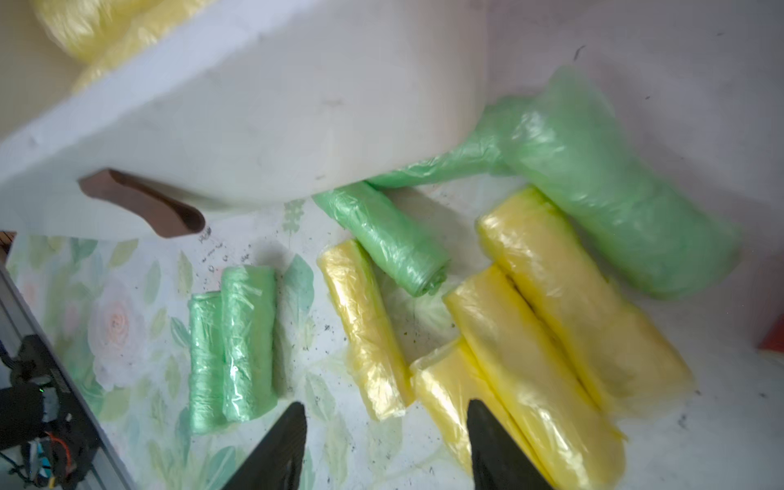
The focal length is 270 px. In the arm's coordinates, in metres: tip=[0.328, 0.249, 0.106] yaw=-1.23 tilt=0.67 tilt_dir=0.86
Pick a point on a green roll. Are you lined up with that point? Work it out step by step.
Green roll: at (409, 256)
Going straight down, the gripper lands at: (427, 365)
Error right in the picture ≈ -0.010 m
Error up in the picture ≈ 0.056 m
Picture right, in the arm's axes = (cos(yaw), sin(yaw)) = (cos(-1.23), sin(-1.23)) = (0.334, -0.942)
Picture up, in the arm's axes = (-sin(yaw), cos(yaw)) = (0.942, 0.334)
Move = error right × picture right + error up × picture up = -0.010 × (0.334, -0.942) + 0.056 × (0.942, 0.334) = (0.049, 0.028) m
New position = tip + move = (0.328, 0.249) + (0.049, 0.028) = (0.377, 0.277) m
Distance to move = √(0.049² + 0.028²) = 0.056 m
Lined up (within 0.02 m)? 0.056 ≥ 0.02, so no
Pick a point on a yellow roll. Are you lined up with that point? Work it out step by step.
Yellow roll: at (377, 363)
Going straight down, the gripper lands at: (427, 365)
Error right in the picture ≈ -0.029 m
Error up in the picture ≈ -0.002 m
Picture right, in the arm's axes = (cos(yaw), sin(yaw)) = (cos(-1.23), sin(-1.23)) = (0.334, -0.942)
Picture up, in the arm's axes = (-sin(yaw), cos(yaw)) = (0.942, 0.334)
Move = error right × picture right + error up × picture up = -0.029 × (0.334, -0.942) + (-0.002) × (0.942, 0.334) = (-0.012, 0.027) m
New position = tip + move = (0.328, 0.249) + (-0.012, 0.027) = (0.316, 0.276) m
Distance to move = √((-0.012)² + 0.027²) = 0.030 m
Lined up (within 0.02 m)? 0.030 ≥ 0.02, so no
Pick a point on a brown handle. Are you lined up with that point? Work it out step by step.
Brown handle: at (172, 218)
Going straight down, the gripper lands at: (427, 365)
Error right in the picture ≈ -0.088 m
Error up in the picture ≈ 0.065 m
Picture right, in the arm's axes = (cos(yaw), sin(yaw)) = (cos(-1.23), sin(-1.23)) = (0.334, -0.942)
Picture up, in the arm's axes = (-sin(yaw), cos(yaw)) = (0.942, 0.334)
Move = error right × picture right + error up × picture up = -0.088 × (0.334, -0.942) + 0.065 × (0.942, 0.334) = (0.032, 0.105) m
New position = tip + move = (0.328, 0.249) + (0.032, 0.105) = (0.360, 0.354) m
Distance to move = √(0.032² + 0.105²) = 0.110 m
Lined up (within 0.02 m)? 0.110 ≥ 0.02, so no
